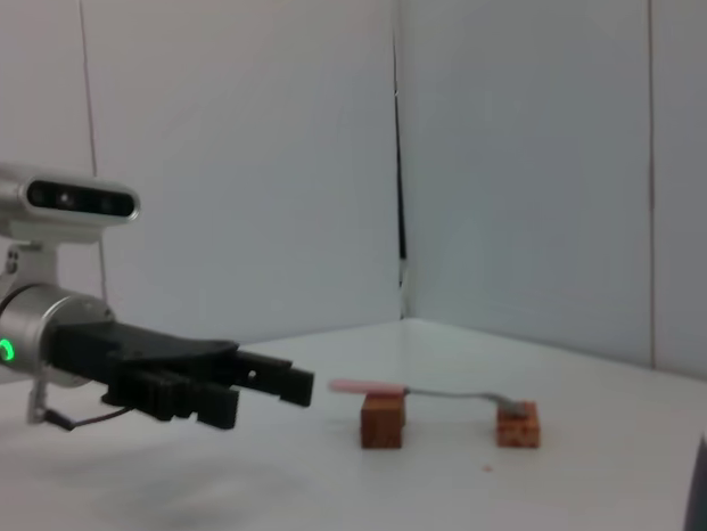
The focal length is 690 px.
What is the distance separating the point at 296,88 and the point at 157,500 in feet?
1.998

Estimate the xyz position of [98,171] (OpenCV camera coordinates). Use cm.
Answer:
(-29.2, -10.8, 79.6)

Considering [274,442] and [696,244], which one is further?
[696,244]

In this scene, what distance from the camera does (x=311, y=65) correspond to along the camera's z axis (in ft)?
2.982

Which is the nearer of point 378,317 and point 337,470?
point 337,470

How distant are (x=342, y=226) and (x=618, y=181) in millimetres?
385

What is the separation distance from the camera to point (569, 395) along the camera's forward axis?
0.600 metres

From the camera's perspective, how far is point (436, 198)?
36.76 inches

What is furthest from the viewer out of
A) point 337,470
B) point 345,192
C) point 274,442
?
point 345,192

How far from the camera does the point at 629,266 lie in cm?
68.4

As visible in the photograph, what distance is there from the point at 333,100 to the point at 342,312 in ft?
0.949

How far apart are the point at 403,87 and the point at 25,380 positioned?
604 millimetres

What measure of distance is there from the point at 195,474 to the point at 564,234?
1.553 feet

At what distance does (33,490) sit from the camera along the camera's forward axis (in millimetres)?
448

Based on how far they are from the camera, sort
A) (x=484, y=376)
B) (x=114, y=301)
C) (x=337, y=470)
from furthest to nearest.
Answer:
1. (x=114, y=301)
2. (x=484, y=376)
3. (x=337, y=470)

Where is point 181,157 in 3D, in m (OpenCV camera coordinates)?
(-0.208, -0.130, 0.838)

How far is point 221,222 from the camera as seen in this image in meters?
0.868

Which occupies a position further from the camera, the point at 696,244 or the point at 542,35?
the point at 542,35

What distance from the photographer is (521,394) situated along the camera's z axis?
2.003 ft

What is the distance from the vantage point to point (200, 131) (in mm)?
847

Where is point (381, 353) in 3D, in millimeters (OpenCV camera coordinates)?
(33, 102, 796)

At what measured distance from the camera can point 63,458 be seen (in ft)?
1.651

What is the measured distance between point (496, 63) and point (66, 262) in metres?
0.545
